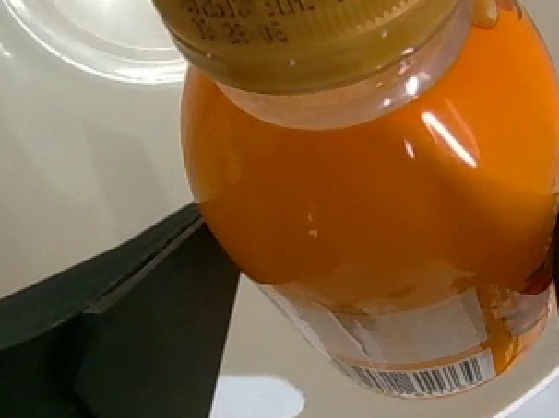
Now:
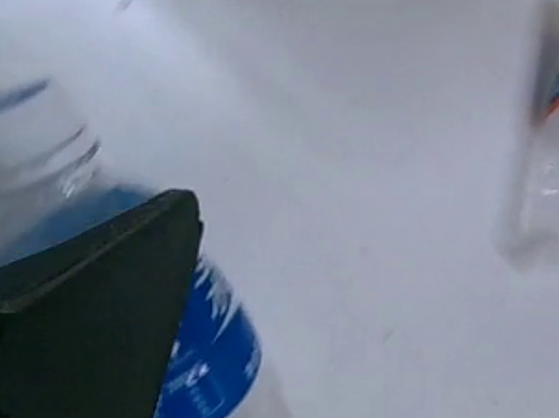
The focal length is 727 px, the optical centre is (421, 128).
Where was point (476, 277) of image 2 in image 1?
hidden
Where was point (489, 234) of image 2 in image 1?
hidden
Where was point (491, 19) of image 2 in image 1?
hidden
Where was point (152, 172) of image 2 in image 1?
out of view
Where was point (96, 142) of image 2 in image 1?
out of view
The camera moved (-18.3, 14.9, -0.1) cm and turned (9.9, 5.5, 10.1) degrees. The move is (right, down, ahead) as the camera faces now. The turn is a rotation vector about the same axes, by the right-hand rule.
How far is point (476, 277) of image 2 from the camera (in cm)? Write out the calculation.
In image 1: hidden, so can't triangulate
Depth by eye ≈ 39.1 cm
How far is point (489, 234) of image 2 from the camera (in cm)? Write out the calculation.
In image 1: hidden, so can't triangulate
Depth by eye ≈ 39.2 cm
